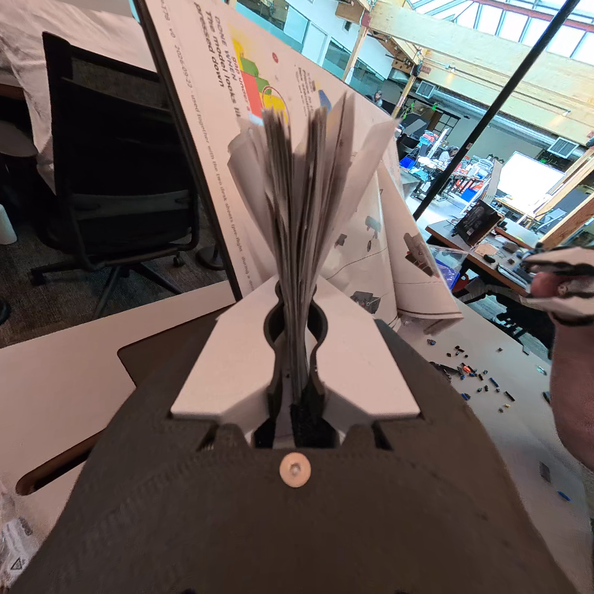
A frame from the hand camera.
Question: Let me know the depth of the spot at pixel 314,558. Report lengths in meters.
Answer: 0.039 m

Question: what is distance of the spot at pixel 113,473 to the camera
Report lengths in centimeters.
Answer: 5.2 cm

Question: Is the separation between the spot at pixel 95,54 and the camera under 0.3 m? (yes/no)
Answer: no

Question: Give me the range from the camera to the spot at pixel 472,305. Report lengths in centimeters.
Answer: 267.3 cm

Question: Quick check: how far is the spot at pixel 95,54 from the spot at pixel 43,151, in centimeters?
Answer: 39.3 cm

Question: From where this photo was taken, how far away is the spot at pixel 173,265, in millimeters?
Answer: 1586 mm

